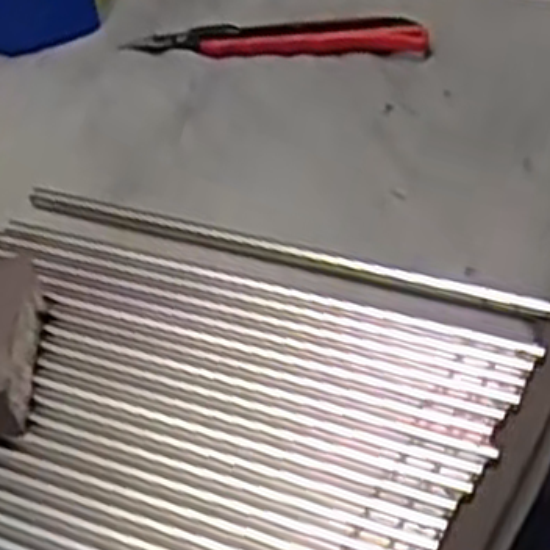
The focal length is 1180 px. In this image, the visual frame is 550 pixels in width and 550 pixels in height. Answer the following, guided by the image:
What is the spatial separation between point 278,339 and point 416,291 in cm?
5.6

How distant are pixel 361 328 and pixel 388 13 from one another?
20.5 centimetres

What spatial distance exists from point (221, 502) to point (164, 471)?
0.080ft

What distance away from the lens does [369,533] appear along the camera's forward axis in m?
0.374

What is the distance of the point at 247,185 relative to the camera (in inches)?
20.00

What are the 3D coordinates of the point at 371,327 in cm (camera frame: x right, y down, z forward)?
(3.5, 1.9, 44.0)

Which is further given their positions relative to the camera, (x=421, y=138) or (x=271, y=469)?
(x=421, y=138)

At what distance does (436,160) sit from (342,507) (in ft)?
0.600

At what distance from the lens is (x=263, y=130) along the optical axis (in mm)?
545

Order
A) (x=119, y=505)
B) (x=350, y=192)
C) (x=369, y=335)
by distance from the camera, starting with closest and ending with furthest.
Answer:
(x=119, y=505) < (x=369, y=335) < (x=350, y=192)

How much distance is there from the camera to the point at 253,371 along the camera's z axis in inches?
16.96

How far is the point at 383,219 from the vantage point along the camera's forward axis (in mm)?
480

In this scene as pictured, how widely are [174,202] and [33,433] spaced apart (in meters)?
0.130

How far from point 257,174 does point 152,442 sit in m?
0.151

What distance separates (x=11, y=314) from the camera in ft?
1.400

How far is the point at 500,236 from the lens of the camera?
0.483 metres

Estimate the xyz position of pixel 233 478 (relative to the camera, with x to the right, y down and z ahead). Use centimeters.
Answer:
(-1.4, 6.7, 39.5)

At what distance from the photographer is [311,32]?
0.580 metres

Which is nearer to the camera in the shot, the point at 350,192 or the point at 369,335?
the point at 369,335

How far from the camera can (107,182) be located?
51.4 cm

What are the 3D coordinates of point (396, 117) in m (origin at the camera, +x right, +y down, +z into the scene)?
(0.054, -0.071, 0.530)

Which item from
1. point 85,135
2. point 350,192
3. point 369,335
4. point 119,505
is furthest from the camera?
point 85,135

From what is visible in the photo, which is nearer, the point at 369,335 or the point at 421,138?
the point at 369,335
